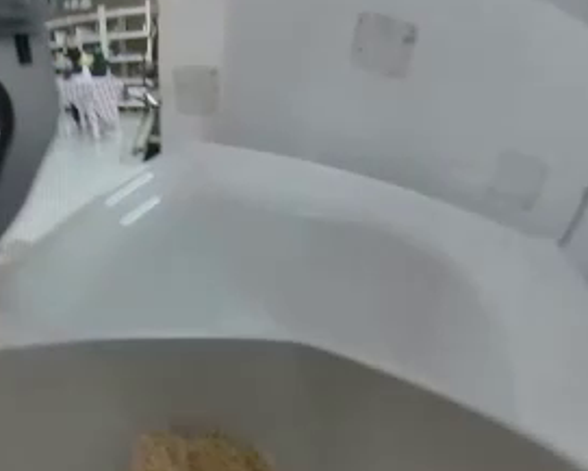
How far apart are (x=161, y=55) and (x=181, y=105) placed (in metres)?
0.068

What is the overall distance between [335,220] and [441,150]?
18.3 centimetres

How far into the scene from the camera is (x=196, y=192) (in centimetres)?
26.0

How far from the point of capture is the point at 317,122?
0.393 meters

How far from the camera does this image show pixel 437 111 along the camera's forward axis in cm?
36.6

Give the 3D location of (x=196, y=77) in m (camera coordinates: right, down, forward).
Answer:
(-0.105, -0.198, 0.400)

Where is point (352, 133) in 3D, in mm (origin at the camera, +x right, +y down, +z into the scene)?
(65, -111, 389)

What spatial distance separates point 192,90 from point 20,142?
0.312 meters

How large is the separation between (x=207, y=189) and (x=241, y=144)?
0.167 metres

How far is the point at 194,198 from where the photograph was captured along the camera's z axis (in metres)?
0.254

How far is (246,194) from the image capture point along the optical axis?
0.899ft

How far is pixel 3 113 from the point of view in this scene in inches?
4.60

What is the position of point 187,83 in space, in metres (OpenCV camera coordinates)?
(-0.117, -0.194, 0.405)

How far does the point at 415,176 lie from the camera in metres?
0.389

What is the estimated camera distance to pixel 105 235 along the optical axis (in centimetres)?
19.3

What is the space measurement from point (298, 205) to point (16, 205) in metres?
0.199

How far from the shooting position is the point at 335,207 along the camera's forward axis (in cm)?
28.5

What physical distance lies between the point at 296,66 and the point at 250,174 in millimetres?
155
